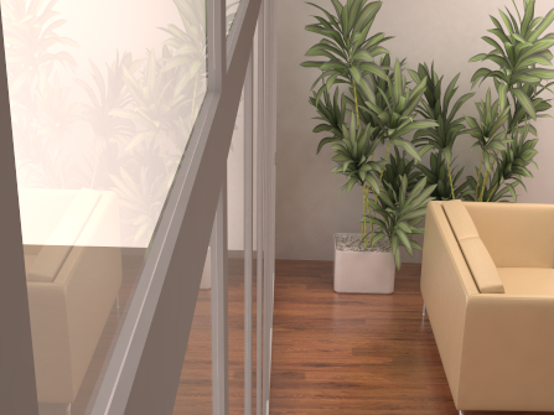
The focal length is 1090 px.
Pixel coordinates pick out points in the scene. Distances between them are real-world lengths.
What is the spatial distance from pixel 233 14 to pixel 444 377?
5.06 metres

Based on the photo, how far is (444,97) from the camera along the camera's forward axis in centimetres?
763

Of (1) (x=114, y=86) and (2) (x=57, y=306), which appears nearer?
(2) (x=57, y=306)

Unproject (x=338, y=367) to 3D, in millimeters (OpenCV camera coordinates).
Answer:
(368, 951, 6526)

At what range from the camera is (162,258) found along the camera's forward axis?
2.28 ft

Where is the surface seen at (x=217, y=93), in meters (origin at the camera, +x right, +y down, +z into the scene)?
(-0.06, -0.12, 1.22)

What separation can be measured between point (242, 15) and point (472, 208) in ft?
17.8

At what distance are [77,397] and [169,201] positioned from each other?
344 mm

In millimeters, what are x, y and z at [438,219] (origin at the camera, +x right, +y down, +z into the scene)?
(985, 73, 6737)

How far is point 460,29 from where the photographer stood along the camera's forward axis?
312 inches

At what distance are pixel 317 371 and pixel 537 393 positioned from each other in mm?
1422

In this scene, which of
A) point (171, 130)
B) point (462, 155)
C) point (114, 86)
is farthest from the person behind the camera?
point (462, 155)

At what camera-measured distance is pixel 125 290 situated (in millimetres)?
547

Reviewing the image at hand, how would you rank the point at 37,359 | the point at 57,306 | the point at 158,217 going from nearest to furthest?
the point at 37,359
the point at 57,306
the point at 158,217

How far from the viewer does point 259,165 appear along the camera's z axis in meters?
3.29

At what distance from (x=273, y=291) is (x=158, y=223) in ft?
22.1

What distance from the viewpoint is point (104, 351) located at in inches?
19.0

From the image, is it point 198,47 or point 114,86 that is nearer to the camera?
point 114,86

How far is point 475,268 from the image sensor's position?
19.1 feet

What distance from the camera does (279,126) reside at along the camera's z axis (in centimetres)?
814

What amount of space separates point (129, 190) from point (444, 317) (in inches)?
226

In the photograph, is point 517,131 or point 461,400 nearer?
point 461,400

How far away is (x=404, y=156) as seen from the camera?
819 cm
